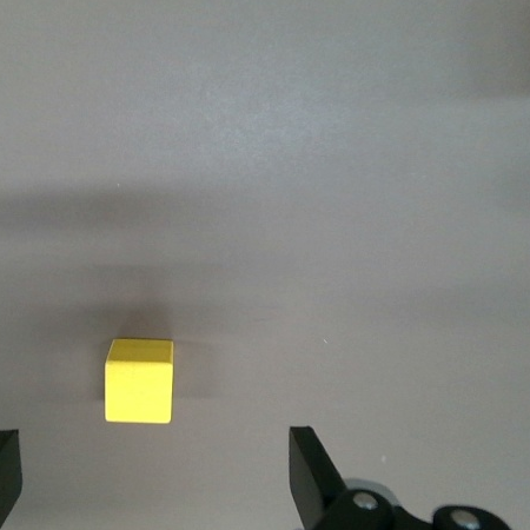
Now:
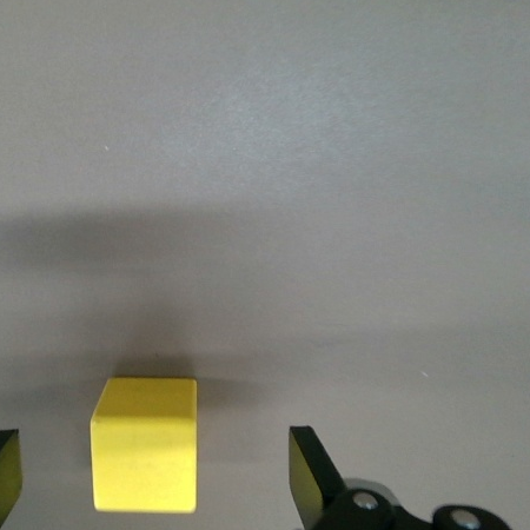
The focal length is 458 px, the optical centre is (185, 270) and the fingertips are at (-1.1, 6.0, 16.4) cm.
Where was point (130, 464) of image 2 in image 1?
[129, 391]
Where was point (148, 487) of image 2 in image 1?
[140, 406]
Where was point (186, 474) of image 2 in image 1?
[165, 398]
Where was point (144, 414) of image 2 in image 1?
[139, 360]
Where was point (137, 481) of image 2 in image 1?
[133, 402]
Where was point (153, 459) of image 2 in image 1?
[144, 389]
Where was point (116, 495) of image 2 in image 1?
[119, 411]
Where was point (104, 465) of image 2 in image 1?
[112, 391]
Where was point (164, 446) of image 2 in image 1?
[151, 380]
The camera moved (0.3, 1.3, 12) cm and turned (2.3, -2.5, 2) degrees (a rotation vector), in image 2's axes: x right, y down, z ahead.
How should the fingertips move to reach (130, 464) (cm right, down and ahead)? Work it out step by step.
Match in image 1: (129, 391)
Lens distortion: small
With the camera's turn undone = (129, 391) rotated by (-2.3, 2.5, -2) degrees = (153, 412)
Disparity in y = 412 - 464 = -52 px
Pixels from centre = 412 - 270 = 142 px
Depth = (focal length × move down - pixels from centre × move ahead) / disparity = (458 × 1.3 - 142 × 12) / (-52) = (595.4 - 1704) / (-52) = -1108.6 / (-52) = 21.3 cm
Right of the camera = (x - centre x) × depth / focal length = (130 - 185) × 21.3 / 458 = -2.6 cm
Down from the camera = (y - centre y) × depth / focal length = (464 - 270) × 21.3 / 458 = 9.0 cm
Offset = (right, down, depth) - fingertips = (-2.6, 9.0, 21.3) - (-1.1, 6.0, 16.4) = (-1.5, 3.0, 4.9) cm
Between the fingers? no
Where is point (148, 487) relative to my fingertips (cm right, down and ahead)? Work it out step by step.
Match in image 1: (140, 406)
Lens distortion: small
With the camera's turn undone = (140, 406) rotated by (-2.3, 2.5, -2) degrees = (165, 427)
Disparity in y = 427 - 487 = -60 px
Pixels from centre = 427 - 270 = 157 px
Depth = (focal length × move down - pixels from centre × move ahead) / disparity = (458 × 1.3 - 157 × 12) / (-60) = (595.4 - 1884) / (-60) = -1288.6 / (-60) = 21.5 cm
Right of the camera = (x - centre x) × depth / focal length = (148 - 185) × 21.5 / 458 = -1.7 cm
Down from the camera = (y - centre y) × depth / focal length = (487 - 270) × 21.5 / 458 = 10.2 cm
Offset = (right, down, depth) - fingertips = (-1.7, 10.2, 21.5) - (-1.1, 6.0, 16.4) = (-0.6, 4.2, 5.1) cm
Between the fingers? no
